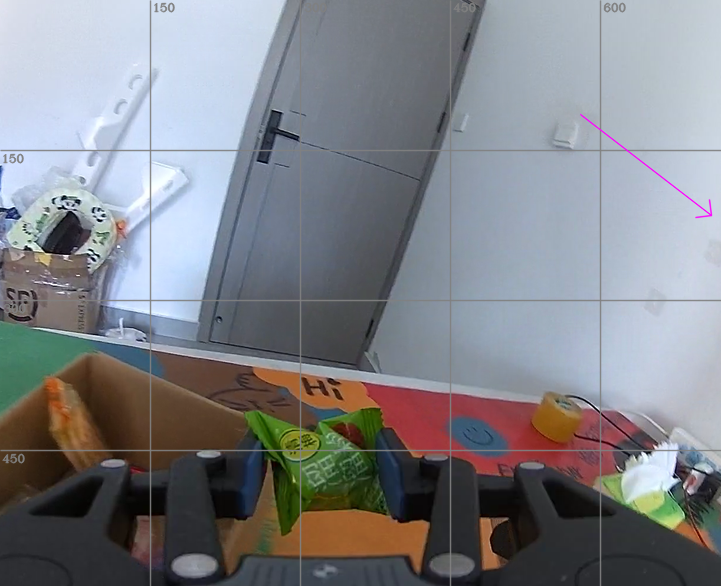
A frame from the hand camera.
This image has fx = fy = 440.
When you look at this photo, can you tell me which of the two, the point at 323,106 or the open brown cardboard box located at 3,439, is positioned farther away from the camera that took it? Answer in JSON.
{"answer": "point at 323,106"}
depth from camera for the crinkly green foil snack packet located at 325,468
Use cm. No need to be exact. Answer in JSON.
{"answer_cm": 13}
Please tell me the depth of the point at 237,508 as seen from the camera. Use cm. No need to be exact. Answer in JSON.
{"answer_cm": 9}
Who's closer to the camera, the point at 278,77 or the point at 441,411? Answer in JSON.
{"answer": "point at 441,411"}
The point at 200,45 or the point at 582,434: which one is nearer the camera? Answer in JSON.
{"answer": "point at 582,434"}
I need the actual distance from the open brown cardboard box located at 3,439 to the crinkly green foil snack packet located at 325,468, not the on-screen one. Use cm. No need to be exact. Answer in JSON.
{"answer_cm": 20}
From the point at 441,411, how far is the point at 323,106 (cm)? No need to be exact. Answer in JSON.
{"answer_cm": 155}
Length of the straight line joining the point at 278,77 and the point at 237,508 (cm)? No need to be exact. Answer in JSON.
{"answer_cm": 187}
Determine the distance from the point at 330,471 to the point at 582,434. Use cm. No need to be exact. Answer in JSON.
{"answer_cm": 70}
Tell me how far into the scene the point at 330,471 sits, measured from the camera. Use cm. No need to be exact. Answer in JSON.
{"answer_cm": 13}
